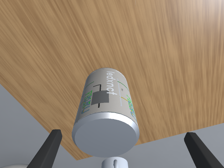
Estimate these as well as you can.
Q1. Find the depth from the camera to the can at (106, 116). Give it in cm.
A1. 12.4 centimeters

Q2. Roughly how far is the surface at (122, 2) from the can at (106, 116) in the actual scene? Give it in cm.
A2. 14.4 centimeters

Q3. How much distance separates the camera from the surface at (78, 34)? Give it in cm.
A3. 18.8 centimeters

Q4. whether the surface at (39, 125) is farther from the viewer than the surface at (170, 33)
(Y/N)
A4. Y

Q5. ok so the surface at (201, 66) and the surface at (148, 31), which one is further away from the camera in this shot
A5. the surface at (201, 66)

